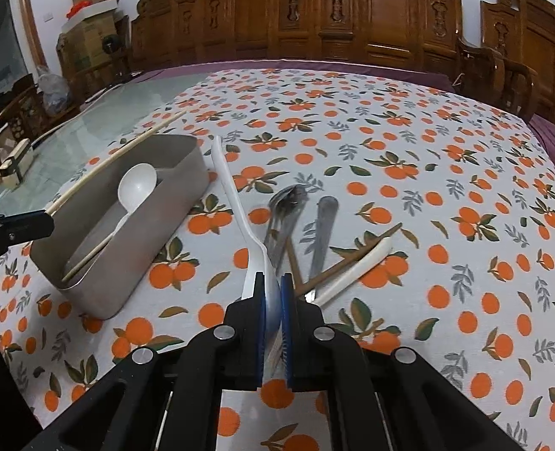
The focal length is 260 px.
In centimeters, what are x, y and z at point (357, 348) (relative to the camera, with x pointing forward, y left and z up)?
(7.3, -2.5, -3.8)

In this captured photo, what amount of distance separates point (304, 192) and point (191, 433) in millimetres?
244

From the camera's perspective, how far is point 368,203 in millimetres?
250

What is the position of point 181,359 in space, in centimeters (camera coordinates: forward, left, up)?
(6.6, 2.8, -3.9)

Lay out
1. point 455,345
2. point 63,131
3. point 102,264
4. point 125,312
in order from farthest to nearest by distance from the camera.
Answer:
point 63,131
point 125,312
point 102,264
point 455,345

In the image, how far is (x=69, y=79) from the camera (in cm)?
116.8

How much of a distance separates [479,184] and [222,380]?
34.2 cm

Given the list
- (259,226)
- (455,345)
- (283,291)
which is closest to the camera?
(283,291)

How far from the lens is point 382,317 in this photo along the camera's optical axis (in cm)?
17.3

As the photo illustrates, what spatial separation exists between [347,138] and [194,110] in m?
0.309

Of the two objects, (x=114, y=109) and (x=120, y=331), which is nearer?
(x=120, y=331)

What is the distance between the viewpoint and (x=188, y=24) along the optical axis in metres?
1.197

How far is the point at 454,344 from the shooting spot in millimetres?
147

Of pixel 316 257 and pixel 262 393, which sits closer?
pixel 262 393

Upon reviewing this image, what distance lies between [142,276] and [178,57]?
168.3 centimetres

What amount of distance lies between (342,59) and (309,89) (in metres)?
0.781

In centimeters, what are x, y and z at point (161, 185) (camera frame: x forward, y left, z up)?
(21.6, 10.3, 3.5)

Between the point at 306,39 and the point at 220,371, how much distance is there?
4.467 feet

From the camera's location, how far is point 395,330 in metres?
0.164

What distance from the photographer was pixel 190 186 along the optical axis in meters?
0.256

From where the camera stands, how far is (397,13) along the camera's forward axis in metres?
0.788

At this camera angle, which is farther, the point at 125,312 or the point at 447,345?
the point at 125,312

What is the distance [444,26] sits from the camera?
0.722m
